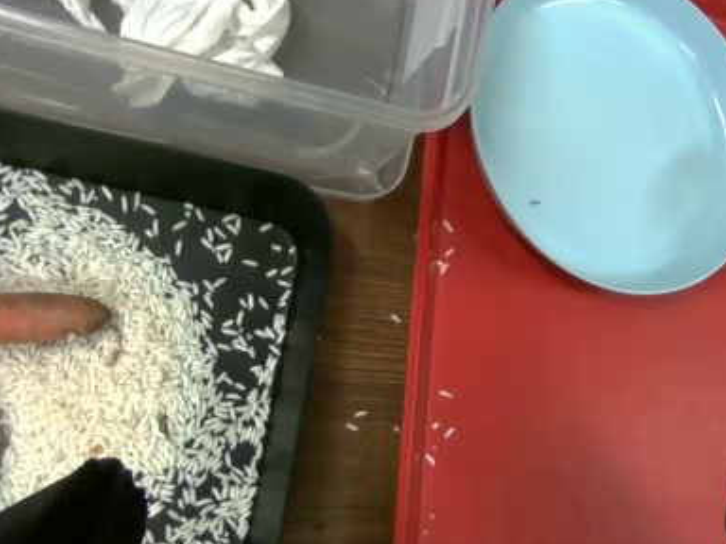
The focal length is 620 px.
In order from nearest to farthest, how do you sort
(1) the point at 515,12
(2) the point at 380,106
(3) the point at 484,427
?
(2) the point at 380,106 → (3) the point at 484,427 → (1) the point at 515,12

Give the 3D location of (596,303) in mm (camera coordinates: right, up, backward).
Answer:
(123, -17, -312)

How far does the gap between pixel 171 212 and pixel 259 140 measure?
5.7 centimetres

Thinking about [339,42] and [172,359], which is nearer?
[172,359]

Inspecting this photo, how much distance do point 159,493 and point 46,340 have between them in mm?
75

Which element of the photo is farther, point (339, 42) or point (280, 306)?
point (339, 42)

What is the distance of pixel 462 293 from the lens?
29.7cm

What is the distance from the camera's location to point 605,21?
34.0 cm

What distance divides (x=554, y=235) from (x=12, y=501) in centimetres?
26.1

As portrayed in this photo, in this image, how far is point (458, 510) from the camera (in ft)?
0.92

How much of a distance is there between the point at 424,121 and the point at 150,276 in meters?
0.14

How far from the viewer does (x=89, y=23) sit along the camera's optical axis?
0.27 m

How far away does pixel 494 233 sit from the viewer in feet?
1.00

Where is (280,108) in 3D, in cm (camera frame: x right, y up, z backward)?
(-2.6, 5.3, -20.2)

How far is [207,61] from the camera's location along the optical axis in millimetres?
186

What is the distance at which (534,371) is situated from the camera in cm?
29.9

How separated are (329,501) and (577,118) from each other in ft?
0.77

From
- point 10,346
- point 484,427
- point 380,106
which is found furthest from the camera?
point 484,427

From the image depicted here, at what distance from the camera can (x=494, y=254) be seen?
0.30 metres

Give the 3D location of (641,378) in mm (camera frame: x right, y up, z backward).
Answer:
(148, -57, -311)

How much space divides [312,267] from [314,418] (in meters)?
0.07

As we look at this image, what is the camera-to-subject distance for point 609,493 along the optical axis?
297mm

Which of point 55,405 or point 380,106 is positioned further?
point 55,405
